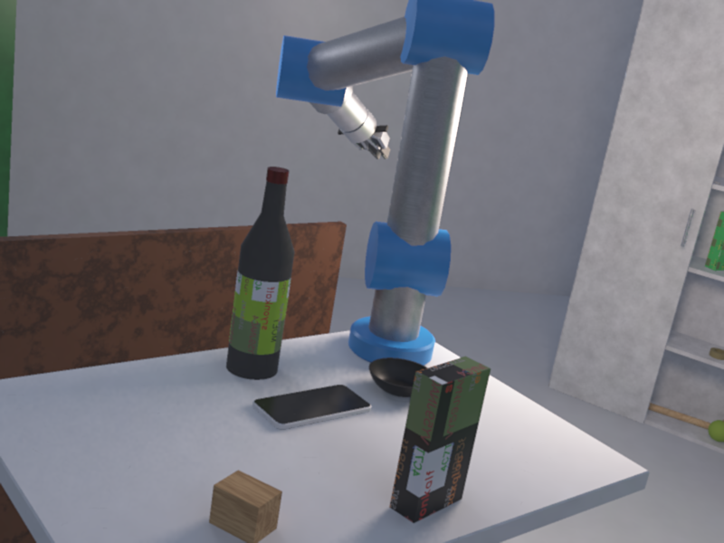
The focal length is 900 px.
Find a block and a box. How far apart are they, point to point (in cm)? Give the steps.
Block: pixel (245, 507), depth ≈ 92.1 cm
Box: pixel (439, 437), depth ≈ 98.9 cm
Difference in the image plane ≈ 21.2 cm
Depth difference = 98.9 - 92.1 = 6.8 cm
Distance = √(difference in the image plane² + depth difference²) = √(21.2² + 6.8²) = 22.3 cm
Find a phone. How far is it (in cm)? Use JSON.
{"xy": [310, 406], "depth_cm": 122.2}
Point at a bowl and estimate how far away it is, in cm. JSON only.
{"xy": [395, 375], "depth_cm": 136.4}
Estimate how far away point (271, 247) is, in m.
1.234
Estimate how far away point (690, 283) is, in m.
3.047
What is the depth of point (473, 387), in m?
1.007
